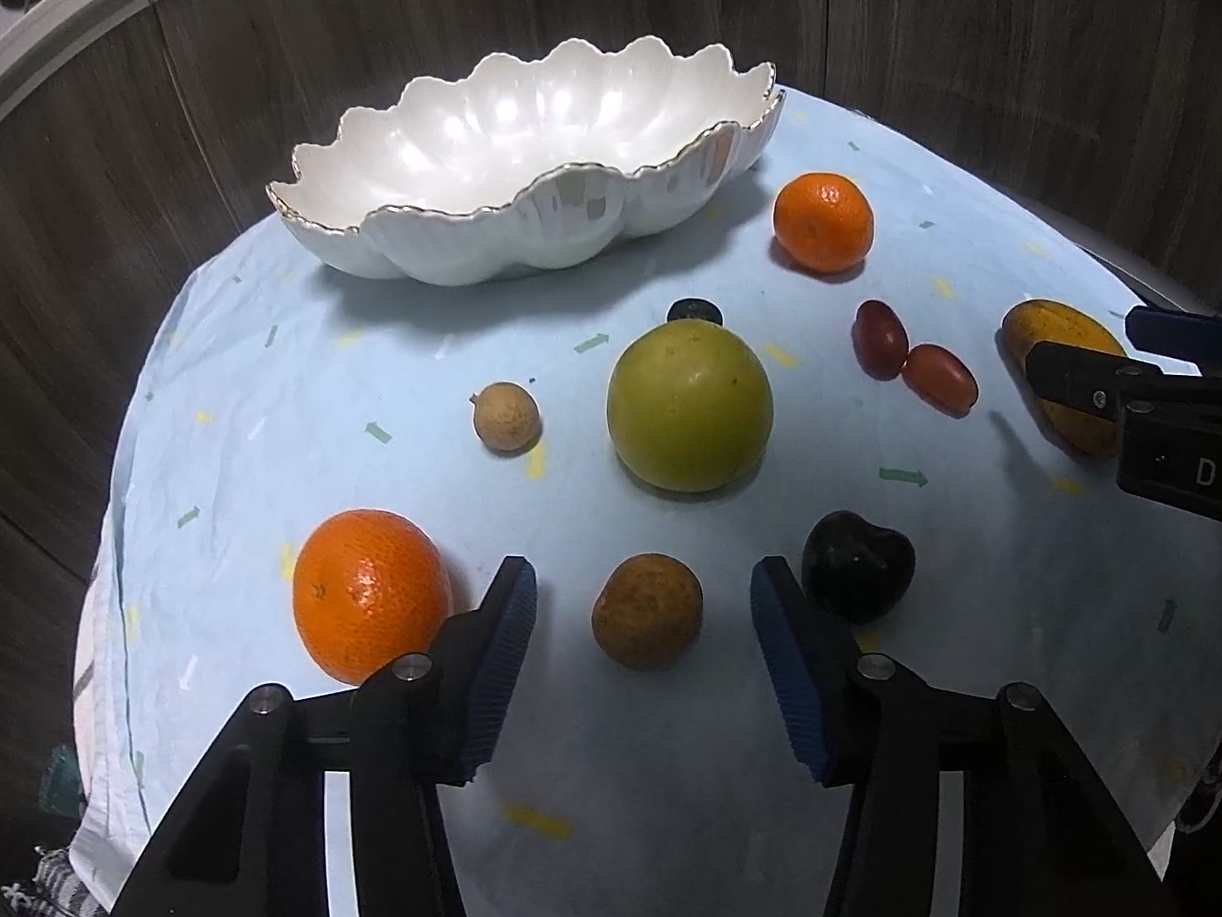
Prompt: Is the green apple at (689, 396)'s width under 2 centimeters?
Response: No.

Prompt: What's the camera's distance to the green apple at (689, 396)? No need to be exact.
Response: ~13 centimeters.

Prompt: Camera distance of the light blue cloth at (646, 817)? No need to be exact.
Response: ~10 centimeters.

